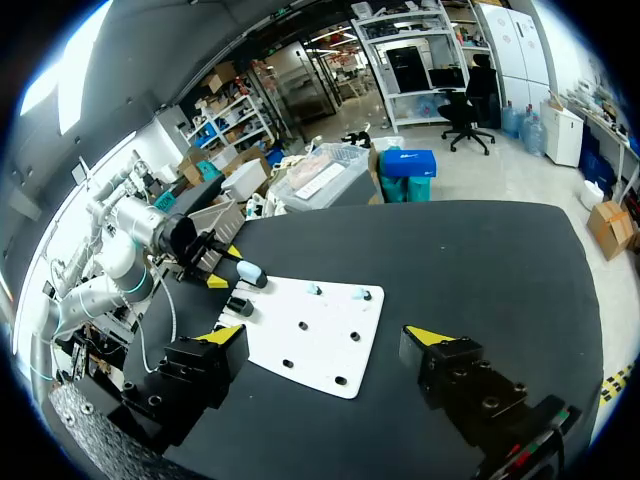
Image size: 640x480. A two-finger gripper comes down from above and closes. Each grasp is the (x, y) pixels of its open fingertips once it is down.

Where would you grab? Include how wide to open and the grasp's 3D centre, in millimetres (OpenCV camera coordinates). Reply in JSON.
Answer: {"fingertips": [[242, 327], [246, 293]], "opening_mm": 71, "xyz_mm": [-144, 106, 349]}

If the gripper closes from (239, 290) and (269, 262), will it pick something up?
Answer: Yes

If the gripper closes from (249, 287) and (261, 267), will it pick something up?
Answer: Yes

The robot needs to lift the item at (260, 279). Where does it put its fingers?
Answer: [[248, 288], [260, 266]]

